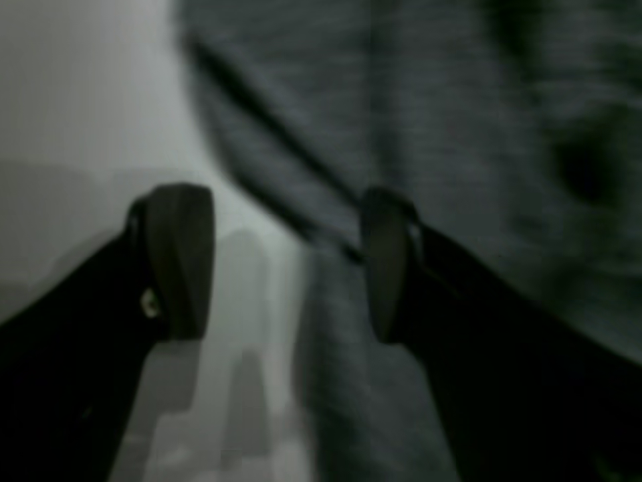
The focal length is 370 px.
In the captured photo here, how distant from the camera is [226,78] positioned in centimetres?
16.1

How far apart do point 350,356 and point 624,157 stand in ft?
0.49

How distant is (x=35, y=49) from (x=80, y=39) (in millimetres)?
22

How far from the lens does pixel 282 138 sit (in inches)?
6.23

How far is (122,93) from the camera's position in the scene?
6.19 inches

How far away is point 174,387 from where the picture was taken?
0.455ft

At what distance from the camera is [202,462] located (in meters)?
0.14

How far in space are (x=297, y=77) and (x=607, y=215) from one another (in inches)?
5.77

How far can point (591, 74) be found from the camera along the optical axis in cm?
17.7

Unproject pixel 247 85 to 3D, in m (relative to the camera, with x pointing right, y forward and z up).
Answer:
(-0.033, 0.161, 0.069)

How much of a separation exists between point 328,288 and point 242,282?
35 millimetres

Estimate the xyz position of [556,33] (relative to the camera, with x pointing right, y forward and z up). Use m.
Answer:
(0.108, 0.179, 0.096)

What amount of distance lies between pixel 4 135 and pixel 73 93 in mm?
36

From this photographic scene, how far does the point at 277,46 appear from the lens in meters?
0.17

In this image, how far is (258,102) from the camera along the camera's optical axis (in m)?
0.16

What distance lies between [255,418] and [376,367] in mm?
51

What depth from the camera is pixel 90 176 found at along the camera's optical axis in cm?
14.9

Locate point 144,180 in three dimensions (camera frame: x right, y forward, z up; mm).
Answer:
(-76, 151, 26)
